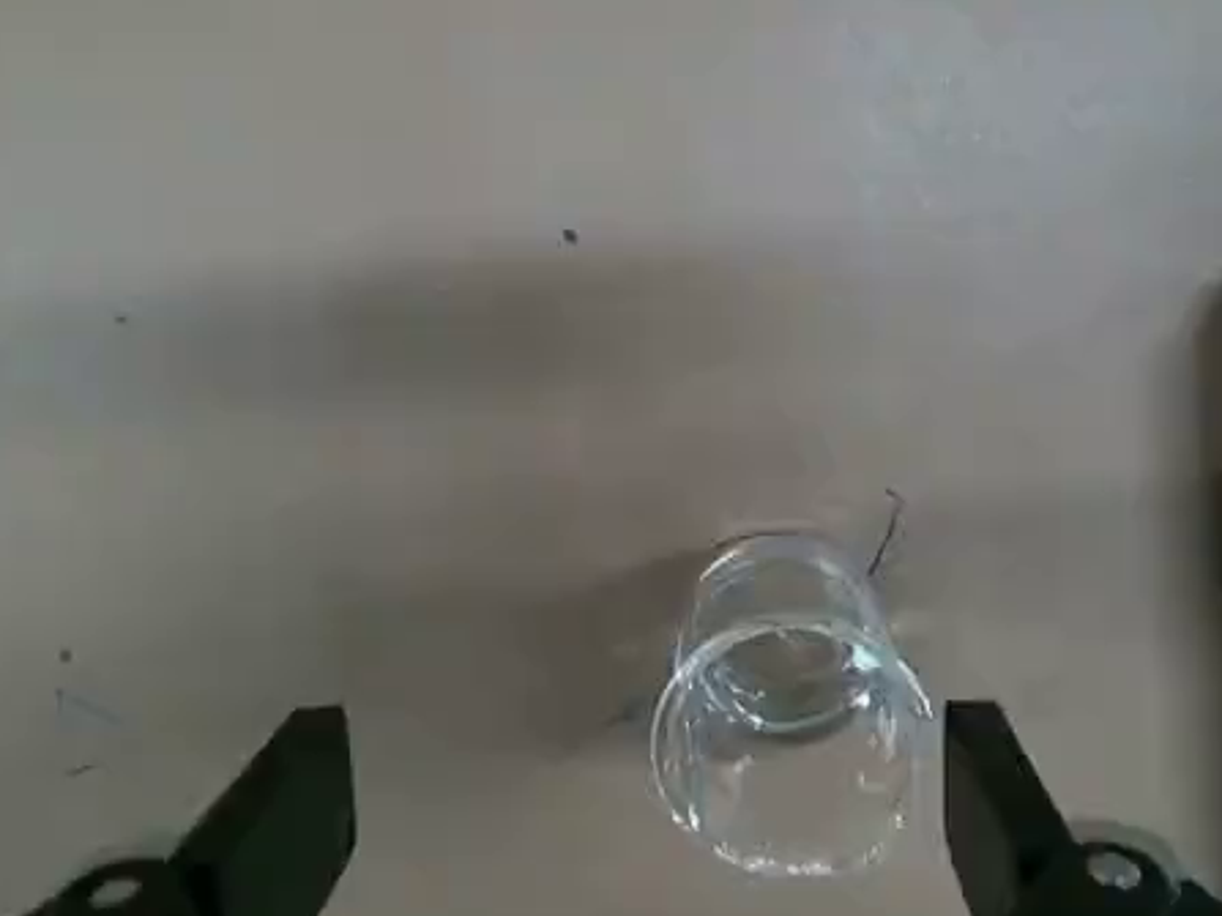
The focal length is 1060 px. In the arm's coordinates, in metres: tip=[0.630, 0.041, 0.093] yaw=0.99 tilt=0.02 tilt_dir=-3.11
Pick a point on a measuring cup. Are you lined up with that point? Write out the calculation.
Measuring cup: pixel (788, 742)
Going straight down, the gripper lands at: (683, 547)
Gap right in the image ≈ 0.024 m
Gap up in the image ≈ -0.047 m
Image right, in the arm's axes = (cos(yaw), sin(yaw)) = (cos(0.99), sin(0.99)) = (0.549, 0.836)
Image up, in the arm's axes = (-sin(yaw), cos(yaw)) = (-0.836, 0.549)
Move = gap right · image right + gap up · image up = 0.024 · (0.549, 0.836) + (-0.047) · (-0.836, 0.549) = (0.052, -0.006) m
Target = tip + move = (0.630, 0.041) + (0.052, -0.006) = (0.682, 0.035) m
Length of the move = √(0.052² + (-0.006)²) = 0.052 m
Lined up (within 0.02 m)? 0.052 ≥ 0.02, so no
